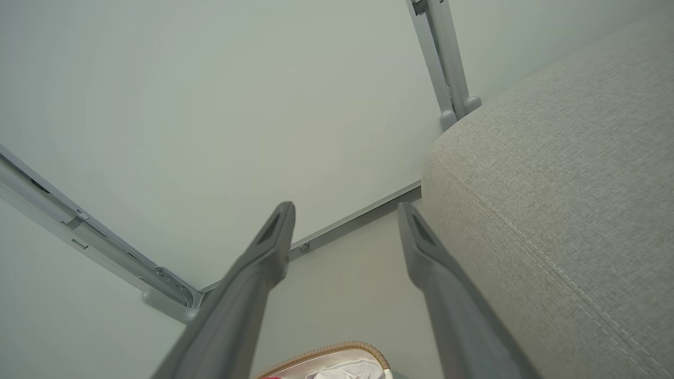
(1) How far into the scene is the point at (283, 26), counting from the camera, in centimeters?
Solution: 53.0
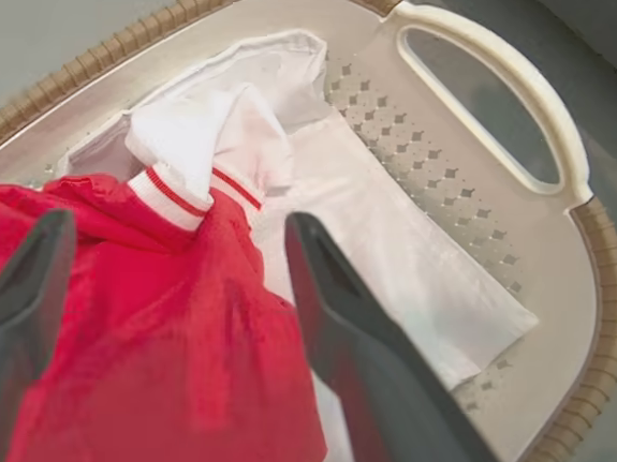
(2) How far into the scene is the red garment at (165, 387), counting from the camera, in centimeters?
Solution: 17.9
